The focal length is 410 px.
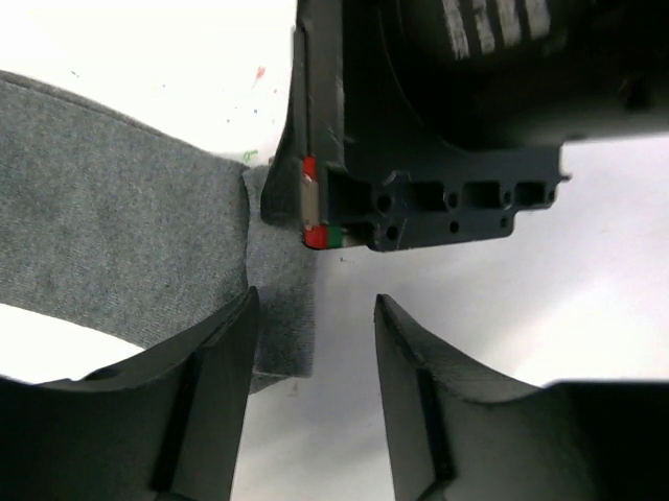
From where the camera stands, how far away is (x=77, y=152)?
6.79 inches

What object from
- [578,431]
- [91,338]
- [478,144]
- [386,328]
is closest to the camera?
[578,431]

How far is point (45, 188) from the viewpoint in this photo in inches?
6.68

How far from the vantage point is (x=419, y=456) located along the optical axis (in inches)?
2.80

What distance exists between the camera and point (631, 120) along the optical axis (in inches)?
2.38

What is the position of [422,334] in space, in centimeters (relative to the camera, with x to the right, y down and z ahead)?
(2.3, 2.1, 10.4)

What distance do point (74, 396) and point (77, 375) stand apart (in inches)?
5.98

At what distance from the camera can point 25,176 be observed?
0.552 ft

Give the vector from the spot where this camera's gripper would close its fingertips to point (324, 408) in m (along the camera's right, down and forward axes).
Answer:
(0.002, 0.054, 0.038)

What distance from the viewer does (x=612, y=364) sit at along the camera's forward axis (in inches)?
8.47

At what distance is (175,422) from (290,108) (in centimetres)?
10.0

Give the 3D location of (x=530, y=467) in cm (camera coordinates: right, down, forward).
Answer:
(1.9, 2.1, 3.9)

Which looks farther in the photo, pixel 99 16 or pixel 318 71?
pixel 99 16

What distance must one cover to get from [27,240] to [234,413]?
124mm

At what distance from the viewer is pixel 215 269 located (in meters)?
0.18

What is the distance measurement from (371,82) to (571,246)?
184 millimetres

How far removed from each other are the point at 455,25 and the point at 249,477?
187 mm

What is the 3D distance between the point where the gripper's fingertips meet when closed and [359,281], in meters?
0.05

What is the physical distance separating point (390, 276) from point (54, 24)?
183 millimetres

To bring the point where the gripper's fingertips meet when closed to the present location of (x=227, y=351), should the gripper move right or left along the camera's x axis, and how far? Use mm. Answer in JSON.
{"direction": "left", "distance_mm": 21}

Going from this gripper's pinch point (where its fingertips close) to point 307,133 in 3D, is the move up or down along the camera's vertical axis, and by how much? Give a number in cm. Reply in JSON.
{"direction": "up", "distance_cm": 4.4}

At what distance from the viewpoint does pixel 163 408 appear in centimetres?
6.7

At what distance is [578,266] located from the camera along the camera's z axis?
214 millimetres

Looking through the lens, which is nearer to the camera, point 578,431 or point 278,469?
point 578,431

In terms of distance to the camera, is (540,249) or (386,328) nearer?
(386,328)

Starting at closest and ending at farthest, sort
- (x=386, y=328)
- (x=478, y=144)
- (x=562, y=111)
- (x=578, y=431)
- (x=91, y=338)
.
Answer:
1. (x=578, y=431)
2. (x=562, y=111)
3. (x=478, y=144)
4. (x=386, y=328)
5. (x=91, y=338)

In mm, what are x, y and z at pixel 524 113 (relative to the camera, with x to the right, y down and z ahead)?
(32, -24, 69)
